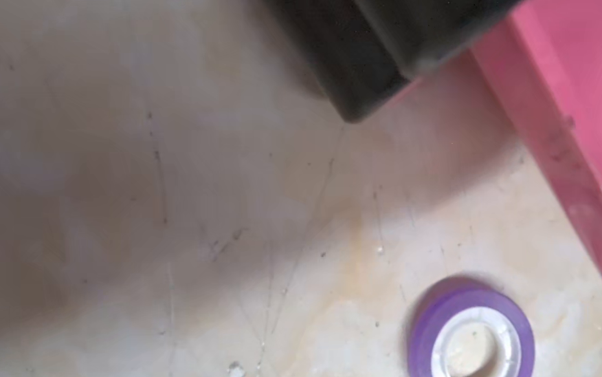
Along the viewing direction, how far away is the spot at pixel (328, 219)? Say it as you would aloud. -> One hundred seventy-two millimetres
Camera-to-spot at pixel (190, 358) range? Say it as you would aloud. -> One hundred sixty-five millimetres
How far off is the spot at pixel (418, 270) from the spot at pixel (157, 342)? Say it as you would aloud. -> Ninety-seven millimetres
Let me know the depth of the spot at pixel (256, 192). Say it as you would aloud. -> One hundred sixty-nine millimetres
